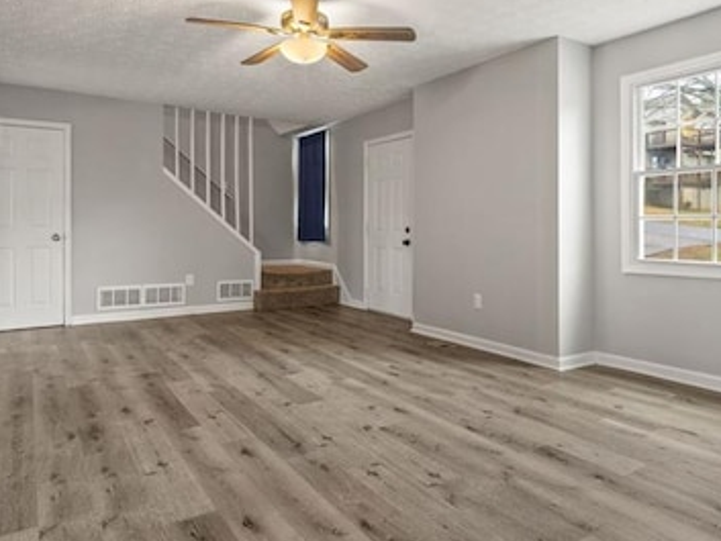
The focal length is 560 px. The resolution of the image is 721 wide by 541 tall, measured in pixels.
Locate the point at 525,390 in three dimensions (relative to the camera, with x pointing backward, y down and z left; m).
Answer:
(-3.64, 0.77, -1.08)

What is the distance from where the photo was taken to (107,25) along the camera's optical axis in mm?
3957

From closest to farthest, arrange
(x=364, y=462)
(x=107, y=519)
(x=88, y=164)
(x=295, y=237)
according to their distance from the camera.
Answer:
1. (x=107, y=519)
2. (x=364, y=462)
3. (x=88, y=164)
4. (x=295, y=237)

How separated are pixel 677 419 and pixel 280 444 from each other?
7.01 ft

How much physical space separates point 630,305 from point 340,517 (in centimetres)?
288

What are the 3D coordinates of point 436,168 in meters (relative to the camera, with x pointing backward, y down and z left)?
(-5.23, -0.98, -0.73)

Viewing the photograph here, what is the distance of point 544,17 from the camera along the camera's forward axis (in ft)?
11.7

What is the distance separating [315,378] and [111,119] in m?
4.00

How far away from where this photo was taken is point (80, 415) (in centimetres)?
335

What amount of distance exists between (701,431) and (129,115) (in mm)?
6041

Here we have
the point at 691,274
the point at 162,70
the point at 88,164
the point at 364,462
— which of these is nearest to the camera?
the point at 364,462

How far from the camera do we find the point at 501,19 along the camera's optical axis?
11.9ft

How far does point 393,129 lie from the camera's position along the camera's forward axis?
21.3ft

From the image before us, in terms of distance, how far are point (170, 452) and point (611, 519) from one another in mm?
1934

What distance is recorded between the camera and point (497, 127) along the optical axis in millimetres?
4508

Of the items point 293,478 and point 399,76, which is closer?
point 293,478

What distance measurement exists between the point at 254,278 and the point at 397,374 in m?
3.51

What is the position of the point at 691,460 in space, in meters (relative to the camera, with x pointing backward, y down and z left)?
(-2.53, 0.86, -1.52)

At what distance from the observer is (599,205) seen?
4199 mm

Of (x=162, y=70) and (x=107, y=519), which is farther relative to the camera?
(x=162, y=70)

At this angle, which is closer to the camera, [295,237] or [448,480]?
[448,480]

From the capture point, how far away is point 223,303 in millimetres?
6969

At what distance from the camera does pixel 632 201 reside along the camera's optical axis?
400 centimetres
